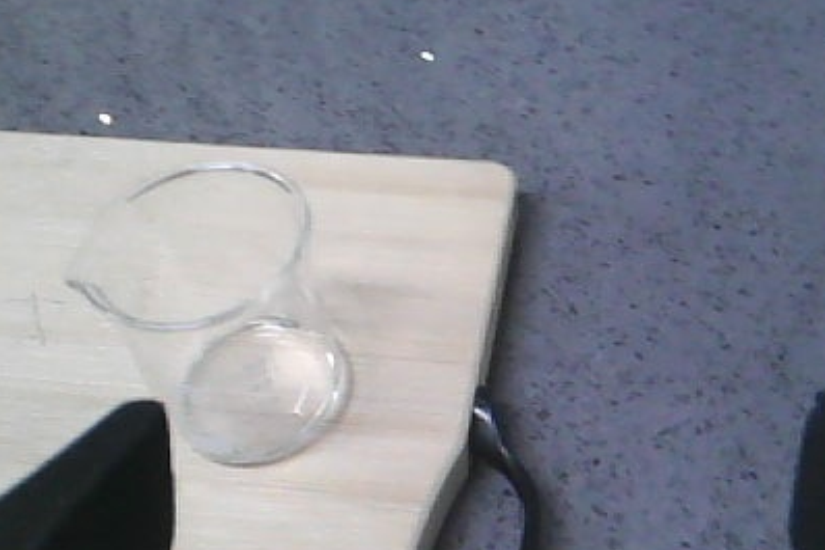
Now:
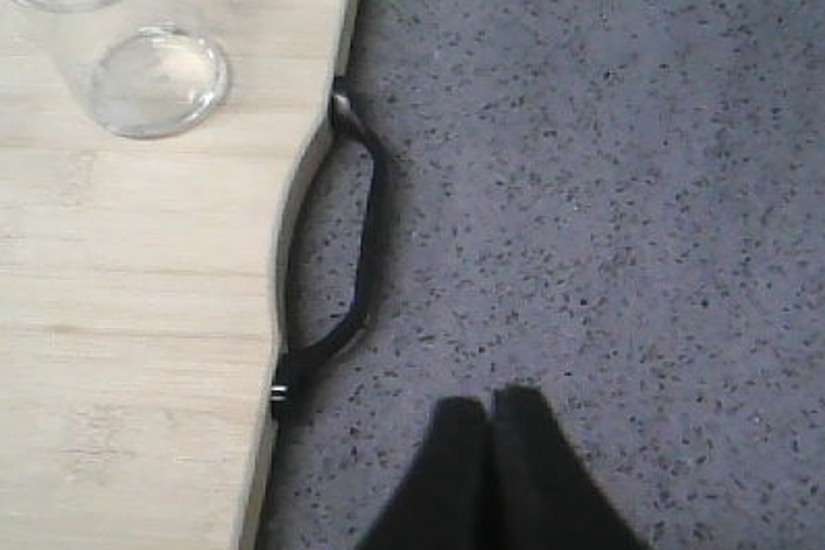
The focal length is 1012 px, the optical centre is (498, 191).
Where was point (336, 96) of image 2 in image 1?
[478, 414]
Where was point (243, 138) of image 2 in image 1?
[361, 470]
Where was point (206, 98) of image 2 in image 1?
[318, 412]
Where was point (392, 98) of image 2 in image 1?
[544, 413]
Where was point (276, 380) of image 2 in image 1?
out of view
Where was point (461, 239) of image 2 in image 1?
out of view
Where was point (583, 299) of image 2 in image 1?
out of view
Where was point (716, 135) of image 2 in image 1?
out of view
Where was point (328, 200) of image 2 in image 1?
out of view
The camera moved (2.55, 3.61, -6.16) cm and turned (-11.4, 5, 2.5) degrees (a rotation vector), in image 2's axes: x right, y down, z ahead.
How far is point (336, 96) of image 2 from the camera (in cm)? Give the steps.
Match in image 1: (478, 414)
Lens distortion: small
Without the rotation = (478, 414) rotated by (11.4, -5, -2.5) degrees = (396, 212)
Shift in y = 212 - 96 = 116 px
Pixels from centre = 212 - 191 = 21 px
Depth = (focal length * move down - pixels from centre * move ahead) / shift = (1012 * 3.61 - 21 * (-6.16)) / 116 = (3653.32 - (-129.36)) / 116 = 3782.68 / 116 = 32.6 cm
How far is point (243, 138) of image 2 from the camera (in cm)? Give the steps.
Match in image 1: (361, 470)
Lens distortion: small
Without the rotation = (361, 470) rotated by (11.4, -5, -2.5) degrees = (284, 272)
Shift in y = 272 - 138 = 134 px
Pixels from centre = 272 - 191 = 81 px
Depth = (focal length * move down - pixels from centre * move ahead) / shift = (1012 * 3.61 - 81 * (-6.16)) / 134 = (3653.32 - (-498.96)) / 134 = 4152.28 / 134 = 31.0 cm
